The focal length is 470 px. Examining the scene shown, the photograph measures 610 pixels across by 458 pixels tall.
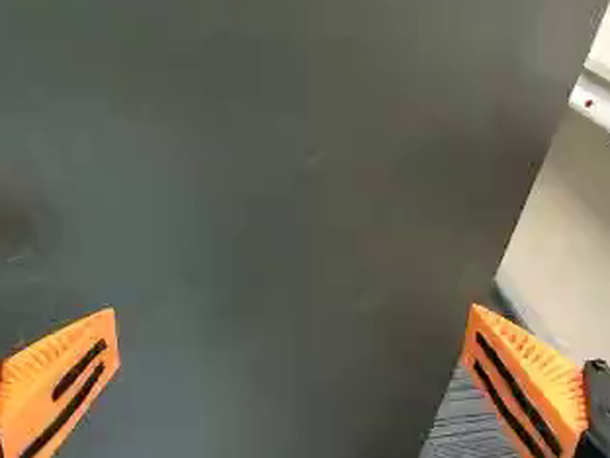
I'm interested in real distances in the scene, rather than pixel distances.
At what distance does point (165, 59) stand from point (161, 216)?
7.4 centimetres

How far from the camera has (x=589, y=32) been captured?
1.366 feet

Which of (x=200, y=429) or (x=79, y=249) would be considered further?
(x=200, y=429)

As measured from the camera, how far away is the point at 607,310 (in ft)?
3.604

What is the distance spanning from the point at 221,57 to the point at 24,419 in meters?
0.149

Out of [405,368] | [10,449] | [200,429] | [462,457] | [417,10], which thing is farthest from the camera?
[462,457]

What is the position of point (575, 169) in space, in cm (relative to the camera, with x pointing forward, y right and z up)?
(117.9, 66.7, 15.0)

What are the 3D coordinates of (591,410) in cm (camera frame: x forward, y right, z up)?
(12.8, 7.6, -4.8)

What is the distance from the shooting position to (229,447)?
391 mm

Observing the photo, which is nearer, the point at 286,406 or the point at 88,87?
the point at 88,87

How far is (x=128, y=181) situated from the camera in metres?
0.196

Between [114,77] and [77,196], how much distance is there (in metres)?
0.051

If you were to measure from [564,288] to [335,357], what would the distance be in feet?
3.299

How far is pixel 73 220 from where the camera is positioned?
189 mm

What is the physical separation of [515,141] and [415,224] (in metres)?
0.134

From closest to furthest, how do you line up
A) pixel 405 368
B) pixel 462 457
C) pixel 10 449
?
pixel 10 449
pixel 405 368
pixel 462 457

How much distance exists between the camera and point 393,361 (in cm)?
53.6

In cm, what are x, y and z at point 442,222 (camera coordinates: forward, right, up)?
(42.8, 12.4, 0.7)

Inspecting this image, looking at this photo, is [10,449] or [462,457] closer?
[10,449]

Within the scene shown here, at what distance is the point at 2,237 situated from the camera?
0.567 feet

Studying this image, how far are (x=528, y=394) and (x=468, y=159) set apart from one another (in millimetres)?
283

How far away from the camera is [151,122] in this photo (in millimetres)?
189

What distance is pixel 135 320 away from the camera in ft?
0.800
